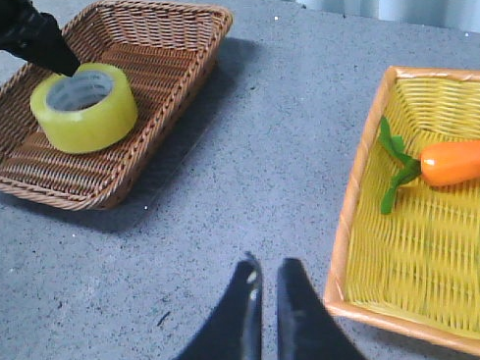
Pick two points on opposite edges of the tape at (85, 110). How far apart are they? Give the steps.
Actual span ~ 10.4 cm
Opposite edges: (41, 125), (130, 92)
Apparent span = sqrt((130 - 41)**2 + (125 - 92)**2) = 95 px
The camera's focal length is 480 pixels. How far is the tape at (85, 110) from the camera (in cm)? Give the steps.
Depth = focal length * actual span / apparent span = 480 * 10.4 / 95 = 52.5 cm
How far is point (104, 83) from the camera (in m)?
0.577
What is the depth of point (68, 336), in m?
0.437
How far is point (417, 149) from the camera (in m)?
0.502
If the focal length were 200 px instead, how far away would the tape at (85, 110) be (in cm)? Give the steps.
Depth = focal length * actual span / apparent span = 200 * 10.4 / 95 = 21.9 cm
